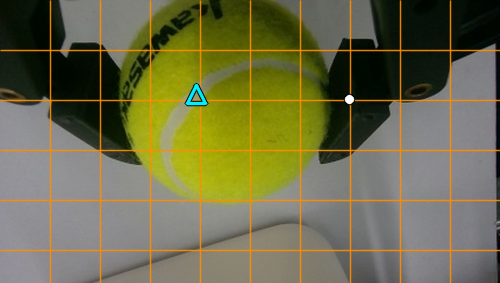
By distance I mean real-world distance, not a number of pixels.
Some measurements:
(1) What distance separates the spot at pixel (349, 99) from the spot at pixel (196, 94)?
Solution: It comes to 4.3 centimeters.
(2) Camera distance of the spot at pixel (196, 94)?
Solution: Looks like 6.5 centimeters.
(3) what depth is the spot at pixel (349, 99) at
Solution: 7.4 centimeters.
